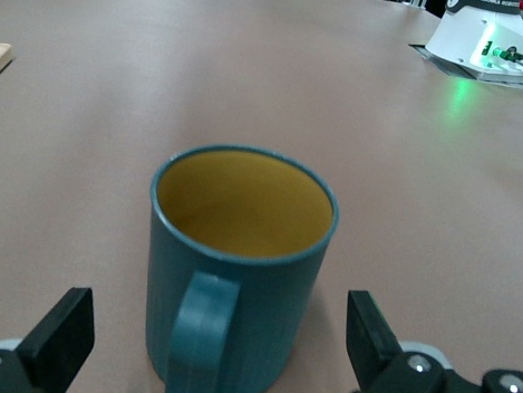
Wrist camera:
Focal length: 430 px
Query: On the wrist camera, does the arm need to shift up or down to be pointed dead at the cup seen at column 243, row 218? Use a full sentence.
Result: To aim directly at the cup, the end effector must shift, in its own camera frame, up.
Query: how much further forward from the jaw tips to the cup
Use a full sentence.
Result: The approach depth from the fingertips to the cup is about 6.8 centimeters.
Query: what sideways move puts the gripper in line with the cup? Use a full sentence.
Result: Lining my fingers up with the cup takes a sideways move of 0.7 centimeters right.
